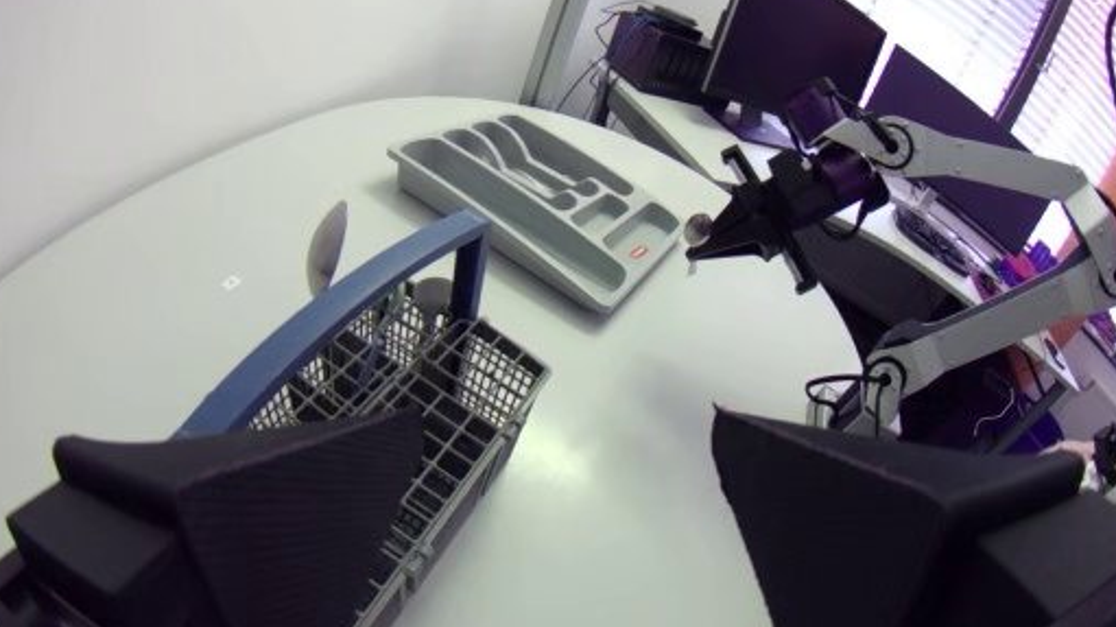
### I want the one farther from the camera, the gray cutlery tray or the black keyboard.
the black keyboard

